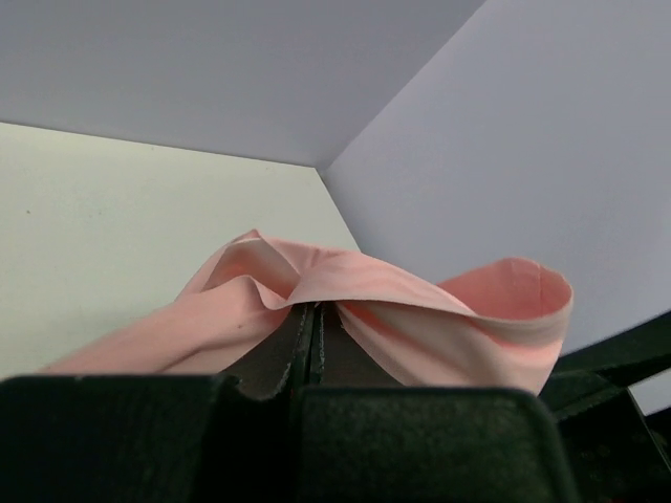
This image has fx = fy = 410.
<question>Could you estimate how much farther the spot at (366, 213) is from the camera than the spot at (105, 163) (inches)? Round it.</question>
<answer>14 inches</answer>
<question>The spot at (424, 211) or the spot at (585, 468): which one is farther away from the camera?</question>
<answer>the spot at (424, 211)</answer>
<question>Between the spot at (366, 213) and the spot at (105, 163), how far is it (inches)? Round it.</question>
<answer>22 inches</answer>
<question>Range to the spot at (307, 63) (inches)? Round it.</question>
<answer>28 inches</answer>
